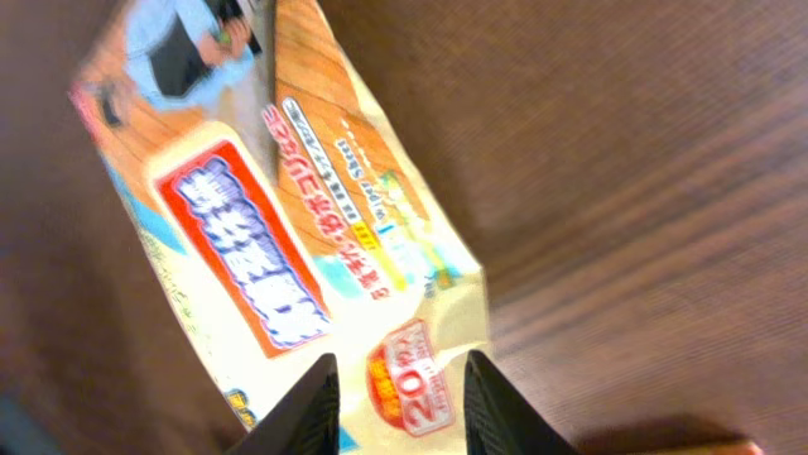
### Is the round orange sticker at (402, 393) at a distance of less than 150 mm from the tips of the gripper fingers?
yes

